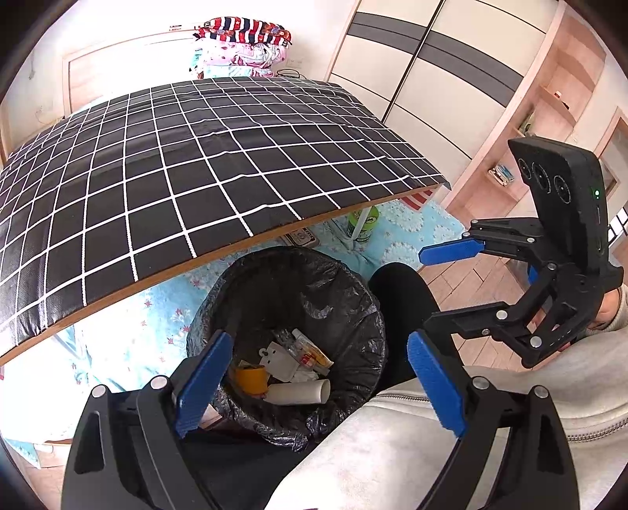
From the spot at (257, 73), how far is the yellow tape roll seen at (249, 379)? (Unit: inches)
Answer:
69.3 inches
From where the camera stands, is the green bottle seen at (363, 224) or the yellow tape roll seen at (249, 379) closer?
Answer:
the yellow tape roll
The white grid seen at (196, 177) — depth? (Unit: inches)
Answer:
8.1 inches
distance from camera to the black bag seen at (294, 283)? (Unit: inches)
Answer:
13.8 inches
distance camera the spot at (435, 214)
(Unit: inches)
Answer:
33.5 inches
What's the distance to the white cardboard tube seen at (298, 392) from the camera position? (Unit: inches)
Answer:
12.9 inches
